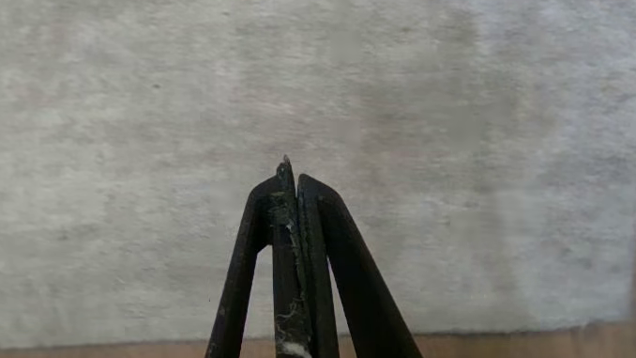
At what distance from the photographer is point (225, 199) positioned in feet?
1.80

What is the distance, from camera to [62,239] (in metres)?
0.54

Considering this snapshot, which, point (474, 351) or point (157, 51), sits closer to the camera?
point (157, 51)

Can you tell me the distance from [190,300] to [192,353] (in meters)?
0.06

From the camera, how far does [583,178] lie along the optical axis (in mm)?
569

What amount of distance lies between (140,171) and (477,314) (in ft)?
1.11

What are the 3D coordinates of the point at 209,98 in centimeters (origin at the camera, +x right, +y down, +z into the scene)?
(-9.9, -7.1, 53.7)

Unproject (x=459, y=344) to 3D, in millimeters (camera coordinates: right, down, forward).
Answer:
(134, 161, 596)

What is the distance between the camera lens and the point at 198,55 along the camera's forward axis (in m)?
0.53

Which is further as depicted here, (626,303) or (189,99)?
(626,303)

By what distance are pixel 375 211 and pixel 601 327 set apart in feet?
0.82

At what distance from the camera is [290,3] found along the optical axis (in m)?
0.53

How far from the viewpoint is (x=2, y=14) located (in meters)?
0.51

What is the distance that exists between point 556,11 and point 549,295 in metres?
0.25

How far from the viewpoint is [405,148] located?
0.56 m

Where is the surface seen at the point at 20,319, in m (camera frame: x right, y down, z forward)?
(-0.292, 0.136, 0.548)

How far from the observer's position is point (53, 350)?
0.56m

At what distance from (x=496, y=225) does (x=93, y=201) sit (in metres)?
0.37

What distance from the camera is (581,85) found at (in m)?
0.56

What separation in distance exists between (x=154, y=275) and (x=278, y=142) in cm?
17.1
